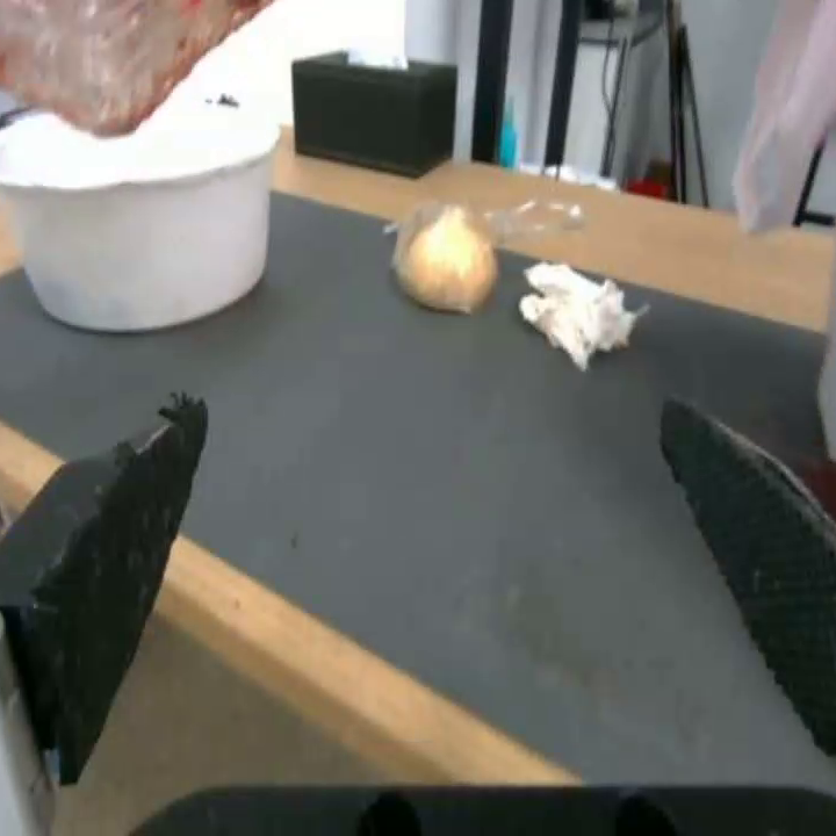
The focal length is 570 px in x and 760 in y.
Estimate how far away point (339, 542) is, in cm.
29.4
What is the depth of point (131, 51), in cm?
19.8
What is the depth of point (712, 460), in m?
0.108
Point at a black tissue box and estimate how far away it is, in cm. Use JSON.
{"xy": [374, 117], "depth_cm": 73.9}
